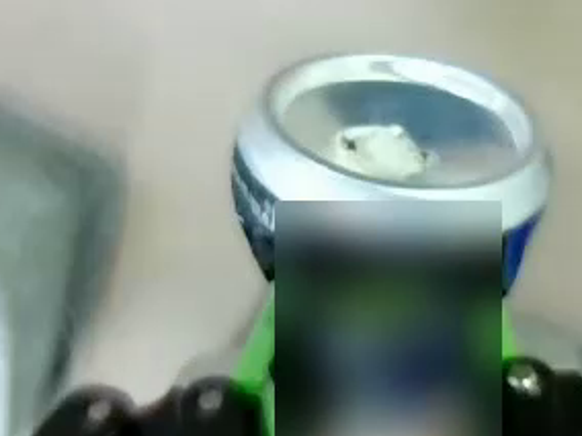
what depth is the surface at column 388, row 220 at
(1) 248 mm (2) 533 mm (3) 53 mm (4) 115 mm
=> (4) 115 mm
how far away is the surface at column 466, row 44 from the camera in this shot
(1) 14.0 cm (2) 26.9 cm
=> (2) 26.9 cm
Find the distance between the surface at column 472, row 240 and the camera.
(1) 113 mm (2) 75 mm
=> (1) 113 mm
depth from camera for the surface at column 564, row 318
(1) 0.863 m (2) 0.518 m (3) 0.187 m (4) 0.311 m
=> (4) 0.311 m
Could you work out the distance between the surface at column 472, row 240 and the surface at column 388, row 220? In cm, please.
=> 1.3 cm
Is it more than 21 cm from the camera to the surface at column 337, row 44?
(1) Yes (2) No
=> (1) Yes
